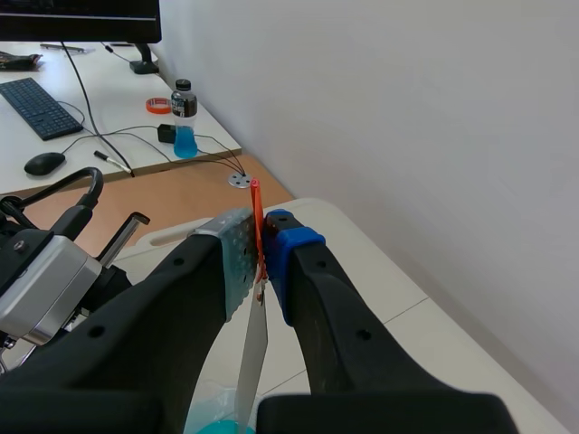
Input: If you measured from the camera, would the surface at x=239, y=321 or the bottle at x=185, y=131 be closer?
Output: surface at x=239, y=321
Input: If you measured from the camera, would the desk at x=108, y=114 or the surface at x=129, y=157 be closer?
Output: surface at x=129, y=157
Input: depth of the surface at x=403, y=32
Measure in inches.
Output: 23.8
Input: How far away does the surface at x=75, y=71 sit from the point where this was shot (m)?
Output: 1.314
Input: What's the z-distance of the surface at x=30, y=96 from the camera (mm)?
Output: 1121
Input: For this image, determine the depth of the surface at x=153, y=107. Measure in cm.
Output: 121.2
